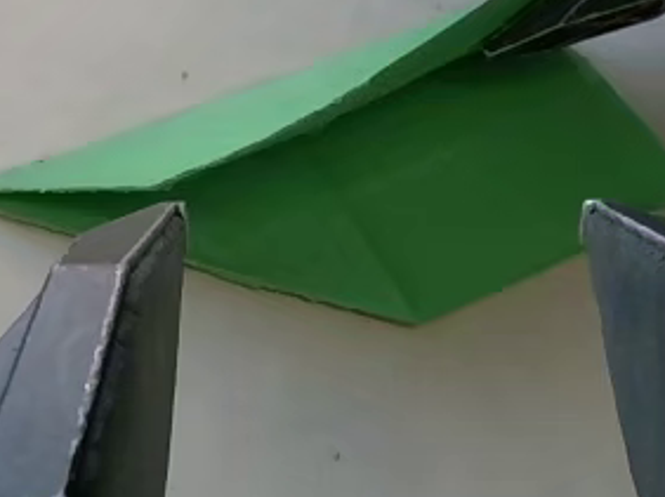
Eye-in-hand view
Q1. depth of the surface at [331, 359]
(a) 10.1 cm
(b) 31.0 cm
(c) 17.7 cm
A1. c

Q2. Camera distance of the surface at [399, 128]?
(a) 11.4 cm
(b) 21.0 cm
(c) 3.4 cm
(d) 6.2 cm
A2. b

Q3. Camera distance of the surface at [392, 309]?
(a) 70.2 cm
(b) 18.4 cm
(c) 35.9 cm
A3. b

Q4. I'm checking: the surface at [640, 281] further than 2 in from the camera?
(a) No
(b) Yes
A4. b

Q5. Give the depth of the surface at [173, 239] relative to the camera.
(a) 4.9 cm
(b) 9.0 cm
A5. b

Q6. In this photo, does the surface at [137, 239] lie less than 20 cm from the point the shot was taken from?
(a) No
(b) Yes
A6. b

